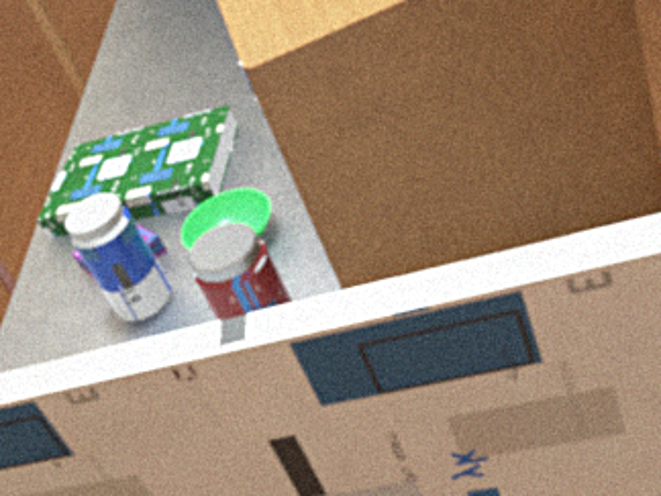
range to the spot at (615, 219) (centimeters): 78
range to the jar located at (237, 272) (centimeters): 76
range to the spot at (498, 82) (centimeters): 68
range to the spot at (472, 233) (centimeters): 76
